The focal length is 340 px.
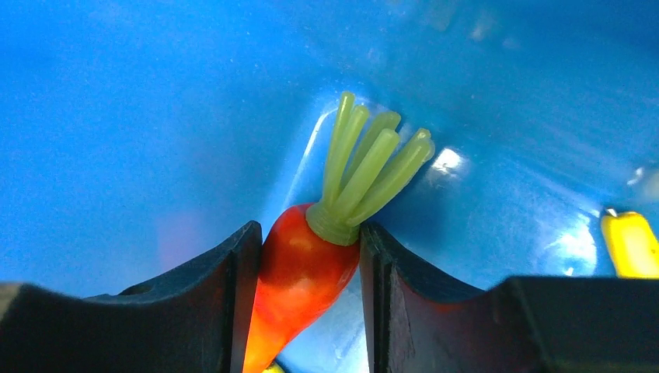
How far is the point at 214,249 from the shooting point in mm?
107

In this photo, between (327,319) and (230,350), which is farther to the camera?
(327,319)

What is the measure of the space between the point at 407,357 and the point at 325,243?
6.6cm

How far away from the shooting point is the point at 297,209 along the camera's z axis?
5.63 inches

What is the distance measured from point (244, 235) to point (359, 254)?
50 mm

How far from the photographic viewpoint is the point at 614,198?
0.112 meters

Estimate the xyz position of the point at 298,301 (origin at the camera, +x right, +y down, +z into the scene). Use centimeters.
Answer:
(-1.2, 4.5, 13.5)

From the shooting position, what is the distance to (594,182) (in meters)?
0.113

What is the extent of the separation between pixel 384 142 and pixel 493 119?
0.131ft

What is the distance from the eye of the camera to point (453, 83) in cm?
12.1

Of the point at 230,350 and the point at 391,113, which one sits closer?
the point at 230,350

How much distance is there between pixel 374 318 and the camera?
107 mm

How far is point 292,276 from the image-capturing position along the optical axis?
13.2 centimetres

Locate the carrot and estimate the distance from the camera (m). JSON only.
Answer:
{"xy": [300, 280], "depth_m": 0.132}

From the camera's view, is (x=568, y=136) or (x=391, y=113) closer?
(x=568, y=136)

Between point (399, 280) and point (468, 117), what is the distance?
7.4cm

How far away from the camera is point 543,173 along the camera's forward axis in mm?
120

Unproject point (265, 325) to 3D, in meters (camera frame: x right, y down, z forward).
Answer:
(-0.028, 0.060, 0.147)
